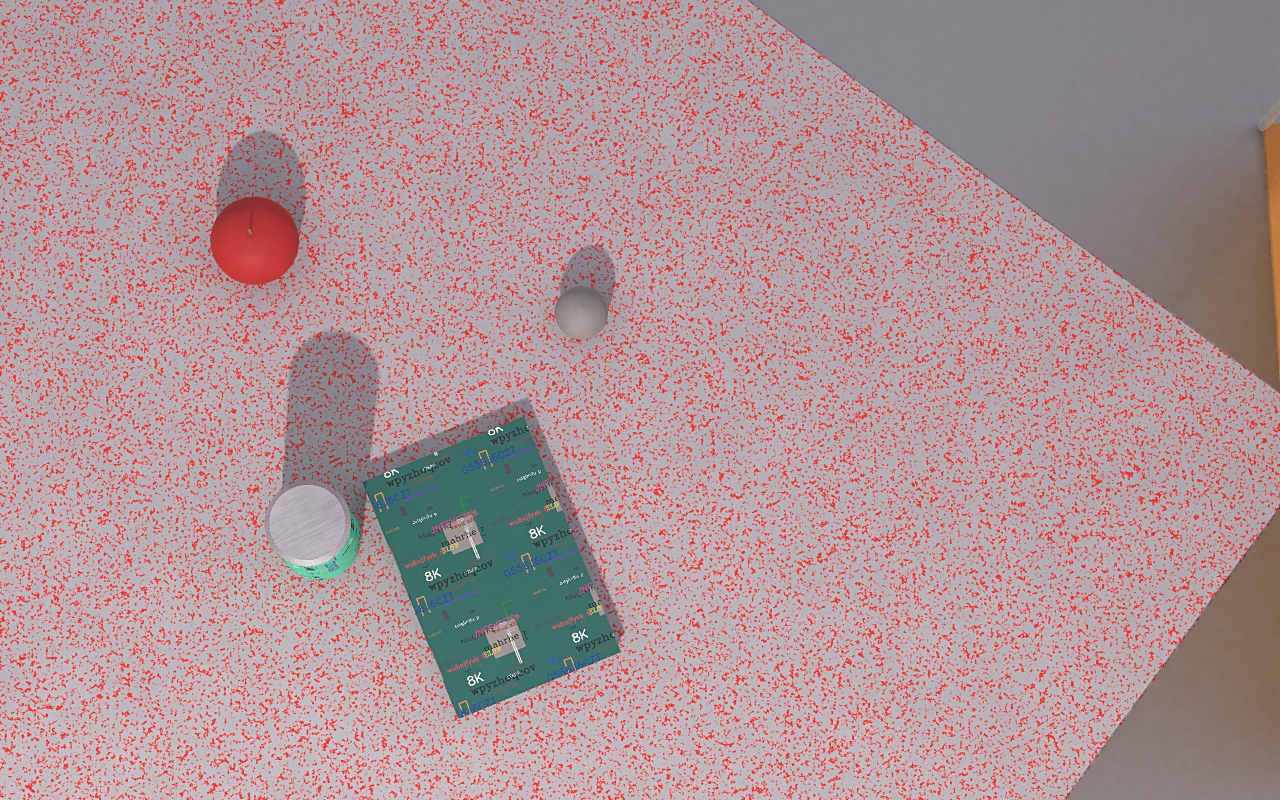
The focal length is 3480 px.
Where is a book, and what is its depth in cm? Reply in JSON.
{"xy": [491, 567], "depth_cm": 275.6}
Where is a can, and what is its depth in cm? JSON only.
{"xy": [313, 530], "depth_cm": 265.2}
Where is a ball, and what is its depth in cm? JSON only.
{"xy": [581, 312], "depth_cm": 276.0}
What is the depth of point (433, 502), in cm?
276.3
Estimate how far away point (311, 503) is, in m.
2.65
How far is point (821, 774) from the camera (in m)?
2.75
